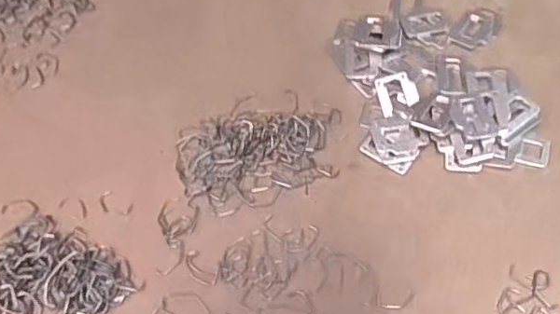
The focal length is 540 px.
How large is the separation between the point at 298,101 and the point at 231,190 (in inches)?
4.64

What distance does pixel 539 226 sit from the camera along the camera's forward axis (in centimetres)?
43.7

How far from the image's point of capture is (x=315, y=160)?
50.3 centimetres

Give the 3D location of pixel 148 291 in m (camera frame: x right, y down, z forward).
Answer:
(-0.105, 0.110, 0.449)

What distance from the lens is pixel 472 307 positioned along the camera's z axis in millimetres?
403

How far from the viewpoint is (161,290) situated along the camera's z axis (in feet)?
1.466

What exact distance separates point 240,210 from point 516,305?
9.72 inches

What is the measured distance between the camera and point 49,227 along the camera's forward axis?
0.493 meters

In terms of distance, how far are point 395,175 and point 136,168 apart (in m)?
0.241

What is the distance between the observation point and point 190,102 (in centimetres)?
55.9

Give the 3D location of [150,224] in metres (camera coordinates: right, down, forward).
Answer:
(-0.111, 0.059, 0.484)

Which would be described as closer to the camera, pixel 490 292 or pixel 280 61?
pixel 490 292

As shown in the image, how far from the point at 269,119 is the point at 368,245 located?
16.1cm

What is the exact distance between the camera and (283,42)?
607 millimetres

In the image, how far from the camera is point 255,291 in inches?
17.17

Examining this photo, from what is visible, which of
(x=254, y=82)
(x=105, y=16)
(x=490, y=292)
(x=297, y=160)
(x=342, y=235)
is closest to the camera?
(x=490, y=292)

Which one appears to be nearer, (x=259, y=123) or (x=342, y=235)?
(x=342, y=235)

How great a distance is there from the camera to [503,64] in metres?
0.543

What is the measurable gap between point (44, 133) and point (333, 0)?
1.122 ft

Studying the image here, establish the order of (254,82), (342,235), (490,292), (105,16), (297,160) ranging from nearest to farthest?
1. (490,292)
2. (342,235)
3. (297,160)
4. (254,82)
5. (105,16)

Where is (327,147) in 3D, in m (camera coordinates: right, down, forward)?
(0.046, -0.009, 0.510)

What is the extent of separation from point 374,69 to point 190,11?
0.241m

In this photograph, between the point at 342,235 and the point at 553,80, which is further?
the point at 553,80
